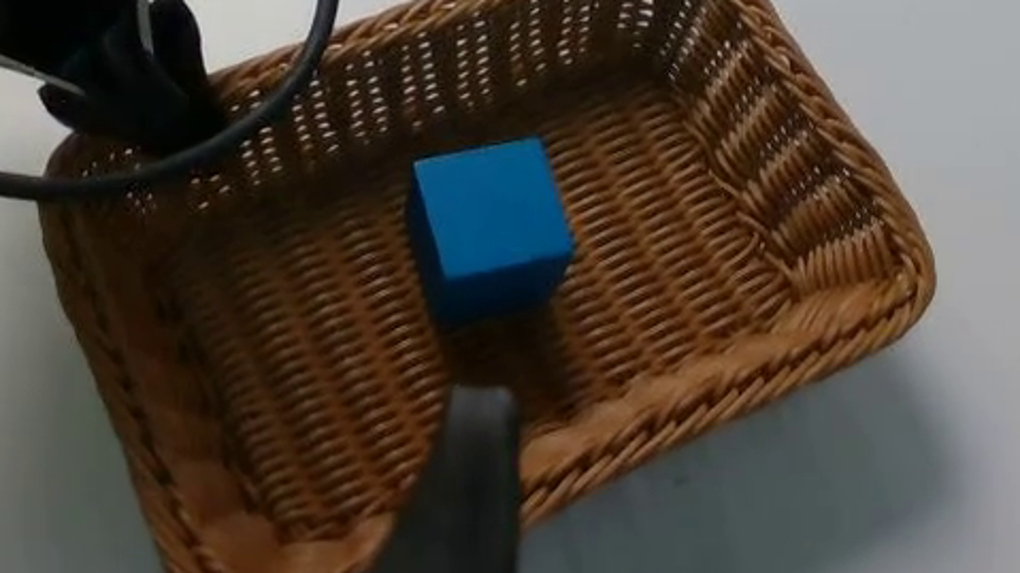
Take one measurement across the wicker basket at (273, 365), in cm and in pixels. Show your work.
Physical span ~ 29.9 cm
Opposite edges: (117, 434), (821, 84)
Span in pixels = sqrt((821 - 117)**2 + (434 - 84)**2) = 786 px
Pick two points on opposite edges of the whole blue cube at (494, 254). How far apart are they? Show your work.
Physical span ~ 6.8 cm
Opposite edges: (471, 150), (508, 312)
Span in pixels = sqrt((508 - 471)**2 + (312 - 150)**2) = 166 px
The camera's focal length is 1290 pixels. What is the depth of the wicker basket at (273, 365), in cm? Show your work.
Depth = focal length * physical span / span in pixels = 1290 * 29.9 / 786 = 49.1 cm
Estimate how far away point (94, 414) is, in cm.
49.4
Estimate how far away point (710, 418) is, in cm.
42.3
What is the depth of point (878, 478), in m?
0.517
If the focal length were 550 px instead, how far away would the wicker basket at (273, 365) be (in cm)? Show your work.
Depth = focal length * physical span / span in pixels = 550 * 29.9 / 786 = 20.9 cm
